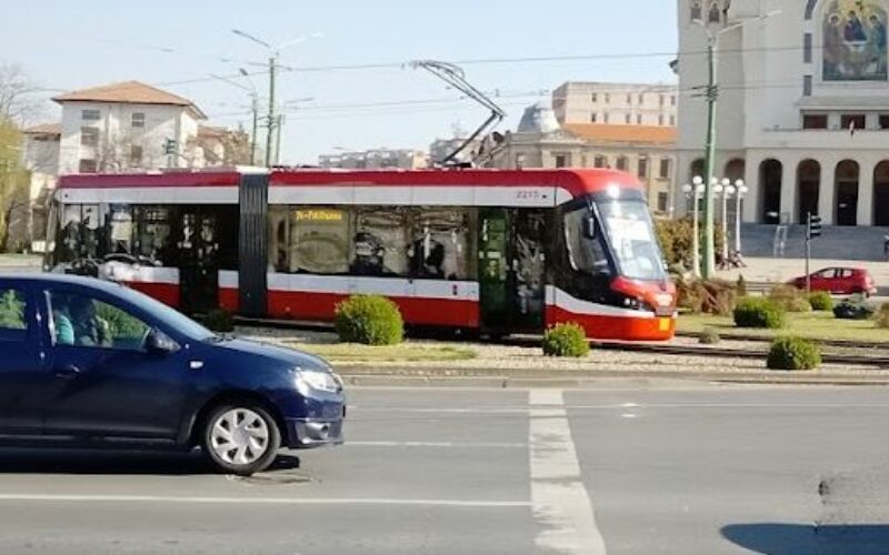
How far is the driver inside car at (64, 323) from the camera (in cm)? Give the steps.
Edges: (60, 297), (66, 344)
Physical size ≈ 36.3 cm
Size in pixels = √((66 - 60)² + (344 - 297)²) = 47 px
Focal length ≈ 1380 px
Depth = focal length · physical size / size in pixels = 1380 · 36.3 / 47 = 1065.8 cm
